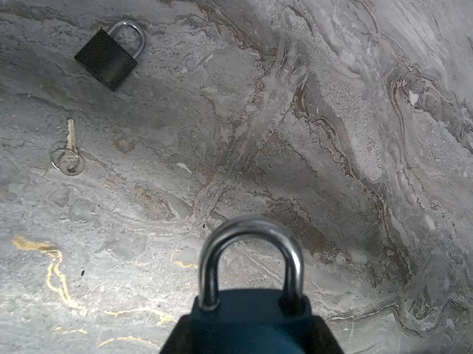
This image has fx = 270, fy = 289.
> Which way, right or left in the camera's view, would the black padlock at x=107, y=61 move if kicked on the side turned away from the silver shackle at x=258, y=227?
right
> Facing the camera, which way do I nudge the black padlock at x=107, y=61 so it gets nearer the dark blue padlock at x=250, y=324, my right or left?
left
> Which wording, closer to or farther from, turns 'the black padlock at x=107, y=61 is ___ the lens than the silver shackle' into an incorrect statement?
closer to
> Sliding a ruler held flat across the picture from its bottom edge upward, which of the silver shackle or the dark blue padlock at x=250, y=324 does the ruler reach first?
the dark blue padlock
> If this scene were split into depth-ordered layers for compositing, would the layer for the black padlock at x=107, y=61 sit below the layer for the silver shackle?
yes
